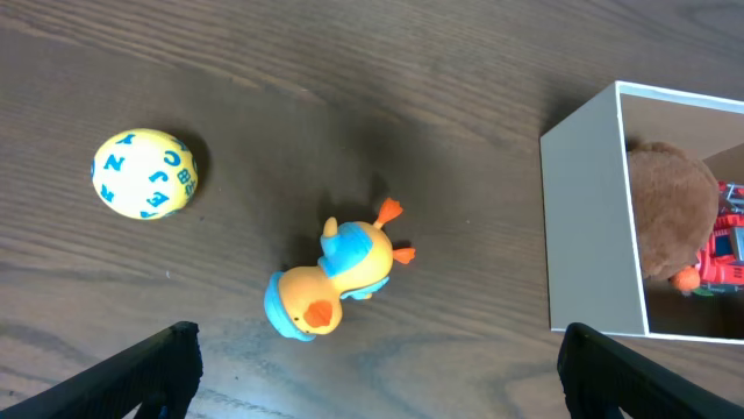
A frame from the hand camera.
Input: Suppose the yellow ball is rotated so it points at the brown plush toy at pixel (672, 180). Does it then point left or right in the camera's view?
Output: right
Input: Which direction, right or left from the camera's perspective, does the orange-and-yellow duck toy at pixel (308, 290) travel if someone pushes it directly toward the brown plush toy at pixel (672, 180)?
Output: right
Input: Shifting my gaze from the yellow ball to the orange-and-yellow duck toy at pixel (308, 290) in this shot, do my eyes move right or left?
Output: right
